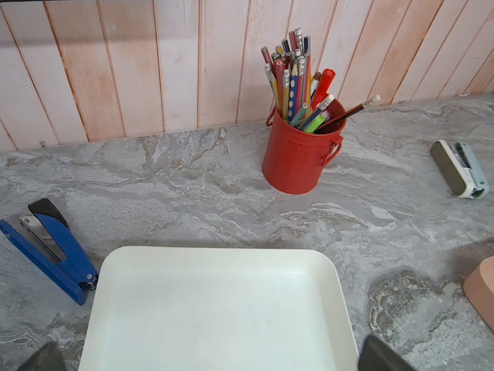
> Seen from the wrist camera, if the blue stapler at 71,271 were carried over to a box held by the gripper, which way would the blue stapler at 71,271 move, left or right?
Right
> To get farther from the blue stapler at 71,271, which way should the gripper slide sideways in the camera's view, right or left?
Right
